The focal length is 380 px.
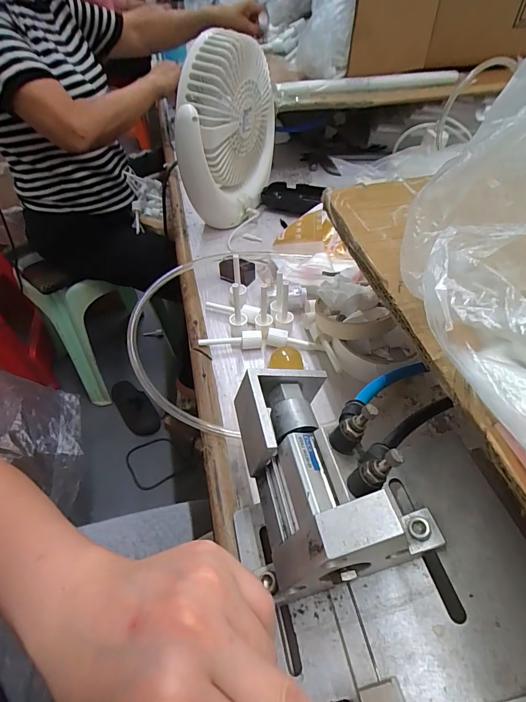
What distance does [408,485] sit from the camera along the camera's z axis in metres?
0.239

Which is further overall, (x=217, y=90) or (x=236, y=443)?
(x=217, y=90)

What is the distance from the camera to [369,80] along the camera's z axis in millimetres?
584

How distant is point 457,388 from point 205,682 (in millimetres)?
157

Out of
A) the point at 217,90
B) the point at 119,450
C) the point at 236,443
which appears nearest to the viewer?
the point at 236,443

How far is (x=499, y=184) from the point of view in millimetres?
192

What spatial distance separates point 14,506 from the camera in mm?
241

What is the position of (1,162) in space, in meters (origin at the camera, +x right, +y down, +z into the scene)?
(-0.911, -0.655, 1.318)

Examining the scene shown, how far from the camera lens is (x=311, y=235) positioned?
465mm

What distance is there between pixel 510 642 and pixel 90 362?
43.97 inches

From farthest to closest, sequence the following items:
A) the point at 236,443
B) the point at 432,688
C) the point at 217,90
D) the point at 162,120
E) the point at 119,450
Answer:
the point at 119,450
the point at 162,120
the point at 217,90
the point at 236,443
the point at 432,688

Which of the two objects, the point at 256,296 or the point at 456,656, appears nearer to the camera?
the point at 456,656

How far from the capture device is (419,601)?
7.96 inches

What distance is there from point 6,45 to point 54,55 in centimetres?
12.2

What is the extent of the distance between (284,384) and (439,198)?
146mm

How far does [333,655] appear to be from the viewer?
0.201 m

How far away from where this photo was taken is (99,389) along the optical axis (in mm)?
1179

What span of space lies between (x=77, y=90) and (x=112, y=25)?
0.525 ft

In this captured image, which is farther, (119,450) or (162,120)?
(119,450)

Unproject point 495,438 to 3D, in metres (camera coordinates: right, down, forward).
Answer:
(0.099, 0.037, 0.161)

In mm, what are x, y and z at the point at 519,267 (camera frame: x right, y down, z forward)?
(163, -53, 240)

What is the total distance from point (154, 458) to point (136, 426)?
0.110m

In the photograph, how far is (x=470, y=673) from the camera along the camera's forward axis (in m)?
0.180
